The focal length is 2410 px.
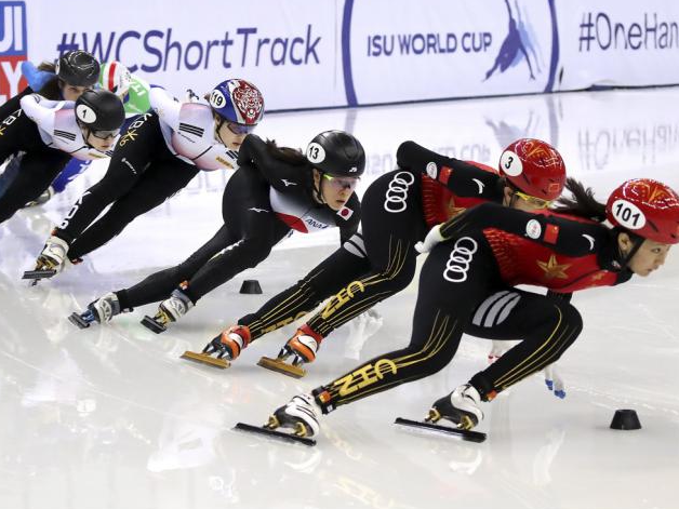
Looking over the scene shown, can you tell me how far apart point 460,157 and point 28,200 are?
776 cm

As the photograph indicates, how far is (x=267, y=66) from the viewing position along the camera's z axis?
82.3 feet

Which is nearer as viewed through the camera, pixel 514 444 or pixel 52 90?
pixel 514 444

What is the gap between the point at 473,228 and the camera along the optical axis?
7484 millimetres

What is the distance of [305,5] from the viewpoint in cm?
2567

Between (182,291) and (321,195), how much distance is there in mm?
976

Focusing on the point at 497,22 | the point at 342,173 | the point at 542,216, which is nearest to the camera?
the point at 542,216

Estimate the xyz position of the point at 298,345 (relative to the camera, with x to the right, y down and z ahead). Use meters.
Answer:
(-0.15, 0.35, 9.21)

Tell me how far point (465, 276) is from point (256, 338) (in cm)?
202

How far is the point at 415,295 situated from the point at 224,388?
3.09 metres

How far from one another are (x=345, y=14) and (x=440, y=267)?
18.9 m

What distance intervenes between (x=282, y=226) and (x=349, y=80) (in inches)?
648

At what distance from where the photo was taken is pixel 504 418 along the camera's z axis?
26.8ft

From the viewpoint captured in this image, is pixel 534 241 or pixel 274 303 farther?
pixel 274 303

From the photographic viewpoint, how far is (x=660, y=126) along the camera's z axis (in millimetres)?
25089

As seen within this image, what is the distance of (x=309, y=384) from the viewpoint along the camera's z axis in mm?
9055

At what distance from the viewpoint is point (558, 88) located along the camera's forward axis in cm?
3212

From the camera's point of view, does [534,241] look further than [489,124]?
No

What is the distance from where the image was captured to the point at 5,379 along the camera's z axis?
8.87 m

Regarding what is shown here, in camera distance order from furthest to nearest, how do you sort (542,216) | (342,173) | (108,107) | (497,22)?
(497,22) > (108,107) > (342,173) > (542,216)

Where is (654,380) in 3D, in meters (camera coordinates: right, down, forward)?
(1.18, 0.47, 9.05)

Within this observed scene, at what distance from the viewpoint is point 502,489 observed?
22.7ft

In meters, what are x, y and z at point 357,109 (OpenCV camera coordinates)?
(0.20, -1.61, 26.75)
